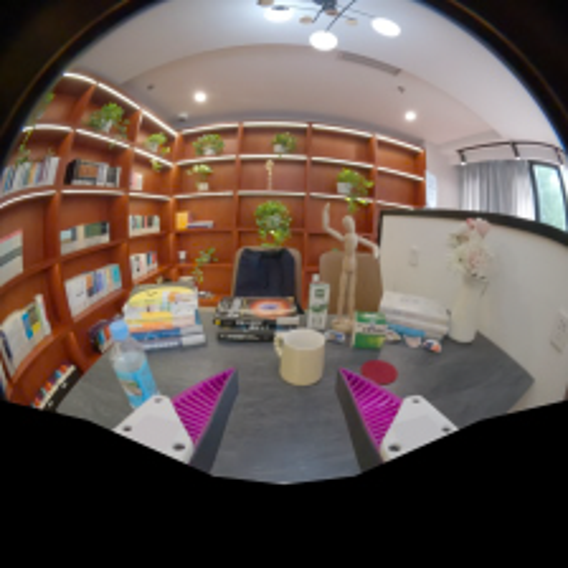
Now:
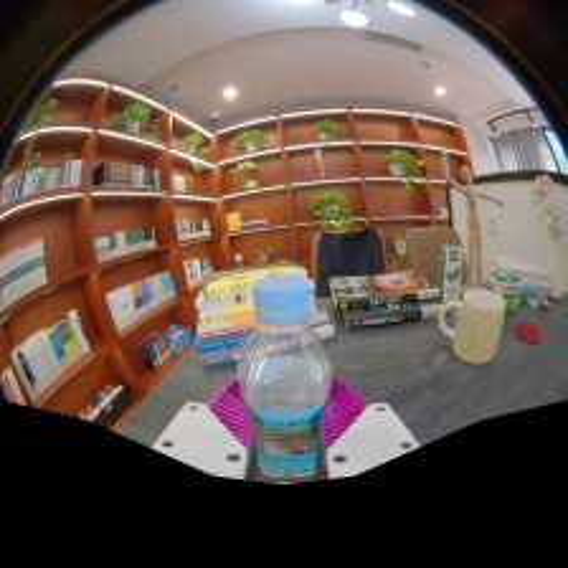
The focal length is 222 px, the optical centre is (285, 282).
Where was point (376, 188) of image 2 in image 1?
[319, 204]
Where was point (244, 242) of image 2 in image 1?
[189, 240]
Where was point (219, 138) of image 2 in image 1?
[182, 137]
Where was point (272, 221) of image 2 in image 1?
[216, 224]
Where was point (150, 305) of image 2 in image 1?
[100, 295]
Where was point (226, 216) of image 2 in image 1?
[176, 215]
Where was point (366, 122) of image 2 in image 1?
[325, 139]
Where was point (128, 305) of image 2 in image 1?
[81, 293]
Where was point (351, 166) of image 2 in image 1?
[300, 179]
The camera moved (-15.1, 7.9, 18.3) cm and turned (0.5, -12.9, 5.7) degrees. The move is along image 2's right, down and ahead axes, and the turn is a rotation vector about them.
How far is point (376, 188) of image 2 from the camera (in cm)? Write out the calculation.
In image 1: (319, 204)
Lens distortion: too large to triangulate
Estimated depth ≈ 218.5 cm
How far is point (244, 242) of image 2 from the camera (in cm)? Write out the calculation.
In image 1: (189, 240)
Lens distortion: too large to triangulate
Estimated depth ≈ 266.0 cm
